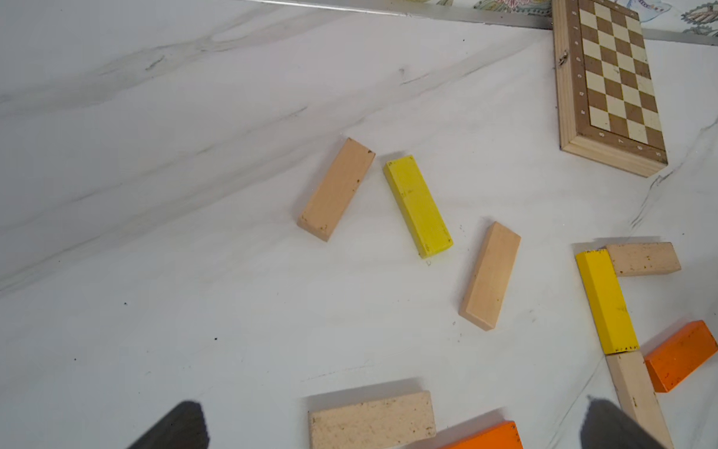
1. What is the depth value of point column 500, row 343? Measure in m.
0.338 m.
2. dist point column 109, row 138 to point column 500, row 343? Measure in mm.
358 mm.
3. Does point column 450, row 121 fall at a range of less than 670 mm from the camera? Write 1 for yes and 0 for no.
1
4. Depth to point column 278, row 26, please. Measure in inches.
16.0 in.
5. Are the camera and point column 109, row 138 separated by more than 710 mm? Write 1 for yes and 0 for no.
0
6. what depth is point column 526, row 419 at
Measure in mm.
320 mm.
